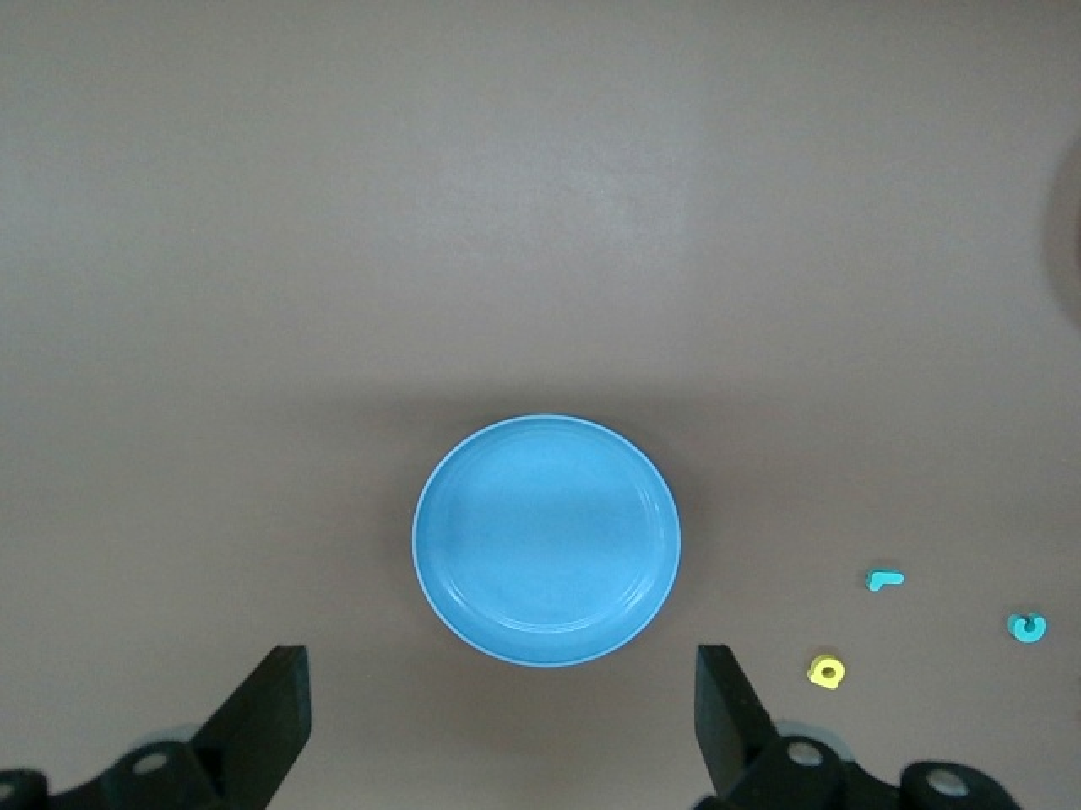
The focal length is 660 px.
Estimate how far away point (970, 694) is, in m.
0.528
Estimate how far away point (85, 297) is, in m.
0.475
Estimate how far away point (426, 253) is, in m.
0.466
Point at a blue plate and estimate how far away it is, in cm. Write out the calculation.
Position in the image: (546, 523)
Edges: (412, 540), (679, 540)
Apparent size = 679 - 412 = 267 px
Actual size ≈ 19.7 cm
Depth = focal length * actual size / apparent size = 660 * 19.7 / 267 = 48.7 cm
